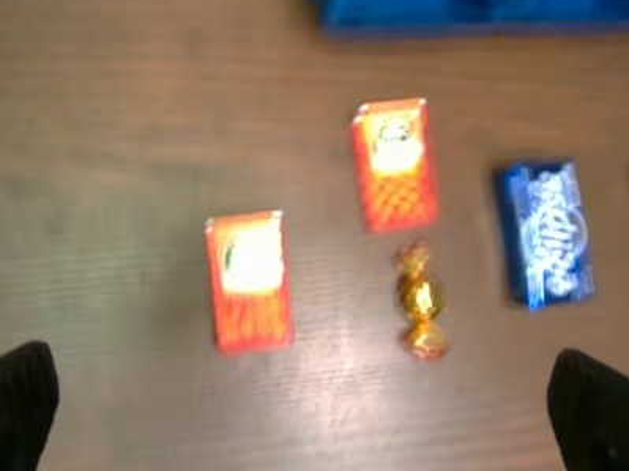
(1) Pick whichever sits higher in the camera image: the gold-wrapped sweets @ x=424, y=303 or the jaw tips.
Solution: the gold-wrapped sweets @ x=424, y=303
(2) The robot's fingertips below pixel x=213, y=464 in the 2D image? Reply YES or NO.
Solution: NO
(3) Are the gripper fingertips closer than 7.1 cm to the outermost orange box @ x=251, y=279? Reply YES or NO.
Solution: NO
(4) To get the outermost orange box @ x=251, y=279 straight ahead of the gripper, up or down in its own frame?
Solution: down
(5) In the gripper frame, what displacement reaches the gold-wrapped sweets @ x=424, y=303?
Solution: 6.0 cm right, 9.9 cm down, 14.6 cm forward
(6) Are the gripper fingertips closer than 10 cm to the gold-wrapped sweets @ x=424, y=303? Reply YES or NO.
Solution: NO
